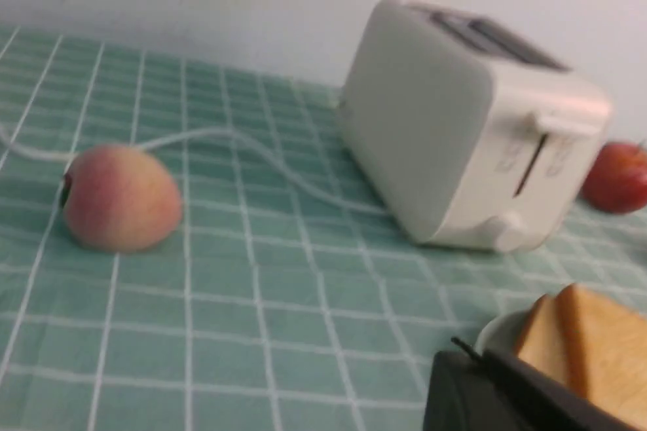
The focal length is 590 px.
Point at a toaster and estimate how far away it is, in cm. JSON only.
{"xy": [472, 120], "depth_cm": 42.0}
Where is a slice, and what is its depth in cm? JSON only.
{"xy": [542, 351], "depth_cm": 37.1}
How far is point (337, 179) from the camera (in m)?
0.561
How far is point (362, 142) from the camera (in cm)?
56.3
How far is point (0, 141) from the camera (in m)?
0.472
